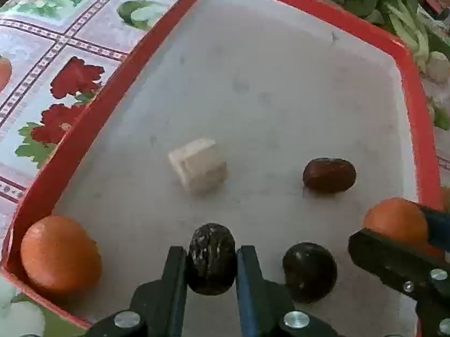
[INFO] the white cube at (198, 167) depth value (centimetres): 15.3
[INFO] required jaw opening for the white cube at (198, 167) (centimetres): 2.4
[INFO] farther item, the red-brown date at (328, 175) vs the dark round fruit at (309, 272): red-brown date
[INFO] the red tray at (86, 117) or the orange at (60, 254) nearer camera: orange
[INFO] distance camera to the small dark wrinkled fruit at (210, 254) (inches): 4.5
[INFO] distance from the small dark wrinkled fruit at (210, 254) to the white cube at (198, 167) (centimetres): 5.1
